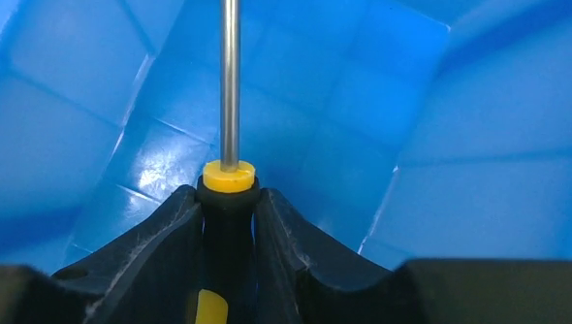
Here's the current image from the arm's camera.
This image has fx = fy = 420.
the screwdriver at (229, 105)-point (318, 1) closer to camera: The screwdriver at (229, 105)
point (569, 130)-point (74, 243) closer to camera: Point (569, 130)
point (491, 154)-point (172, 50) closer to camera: Point (491, 154)
